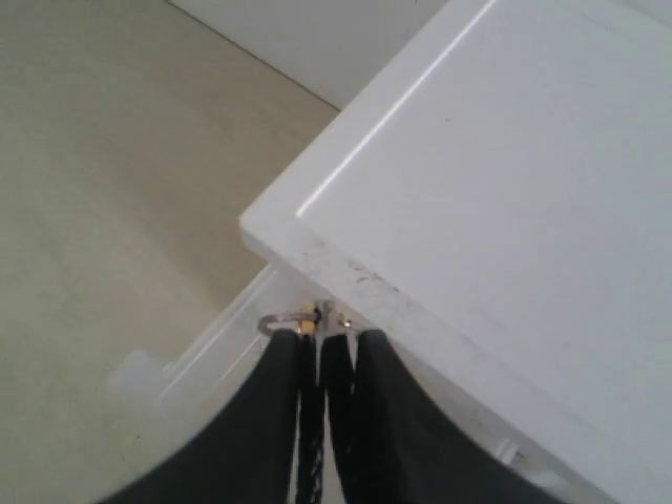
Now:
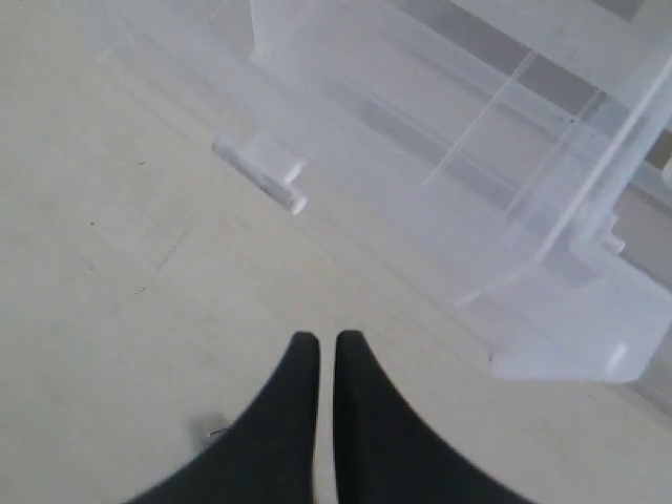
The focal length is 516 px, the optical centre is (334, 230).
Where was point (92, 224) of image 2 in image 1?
[140, 433]
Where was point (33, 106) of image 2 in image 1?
[97, 333]
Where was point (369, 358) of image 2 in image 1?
on the gripper
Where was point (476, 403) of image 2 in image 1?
out of view
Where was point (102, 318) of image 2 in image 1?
out of view
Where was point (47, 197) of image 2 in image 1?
[107, 411]
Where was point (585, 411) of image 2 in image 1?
out of view
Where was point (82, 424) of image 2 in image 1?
out of view
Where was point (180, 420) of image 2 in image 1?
out of view
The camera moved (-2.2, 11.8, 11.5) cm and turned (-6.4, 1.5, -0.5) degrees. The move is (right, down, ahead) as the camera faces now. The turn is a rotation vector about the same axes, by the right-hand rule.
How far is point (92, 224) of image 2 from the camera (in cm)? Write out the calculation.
Match in image 1: (140, 433)
Lens distortion: small
With the camera's turn undone = (140, 433) rotated by (6.4, -1.5, 0.5) degrees = (130, 369)
Parallax in y = 369 − 224 = 145 px
Pixels from centre = 369 − 230 = 139 px
Depth = (focal length × move down − pixels from centre × move ahead) / parallax = (516 × 11.8 − 139 × 11.5) / 145 = (6088.8 − 1598.5) / 145 = 4490.3 / 145 = 31.0 cm
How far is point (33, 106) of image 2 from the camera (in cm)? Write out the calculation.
Match in image 1: (97, 333)
Lens distortion: small
With the camera's turn undone = (97, 333) rotated by (6.4, -1.5, 0.5) degrees = (84, 273)
Parallax in y = 273 − 106 = 167 px
Pixels from centre = 273 − 230 = 43 px
Depth = (focal length × move down − pixels from centre × move ahead) / parallax = (516 × 11.8 − 43 × 11.5) / 167 = (6088.8 − 494.5) / 167 = 5594.3 / 167 = 33.5 cm
